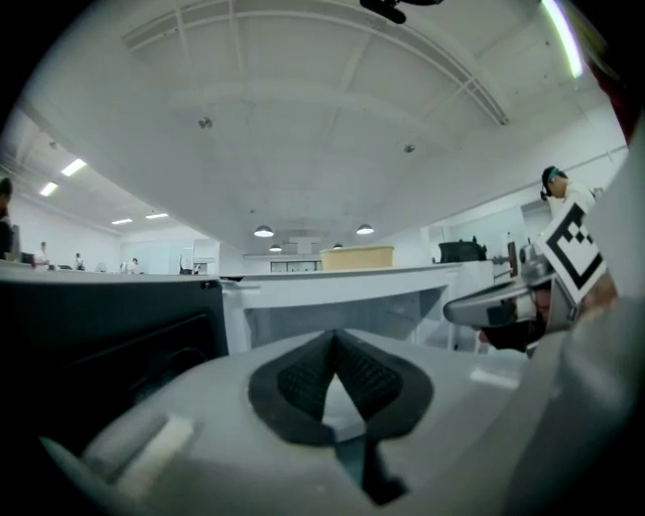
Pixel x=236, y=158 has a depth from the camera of 254.0 cm.
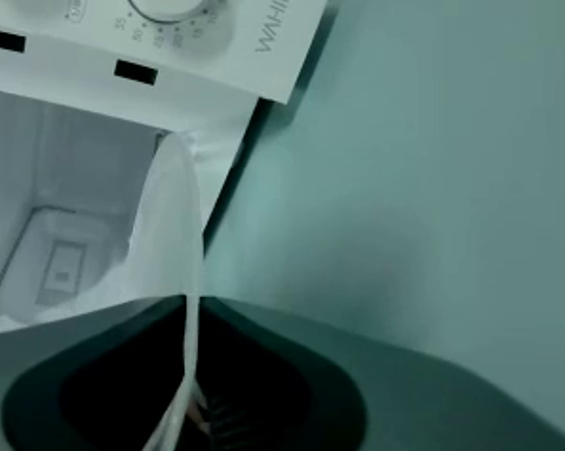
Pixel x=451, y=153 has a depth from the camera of 10.3 cm.
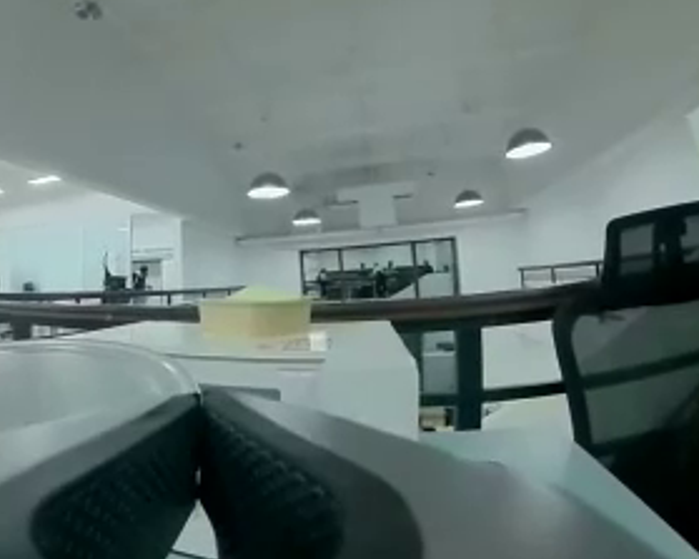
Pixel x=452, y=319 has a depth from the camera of 90.8 cm.
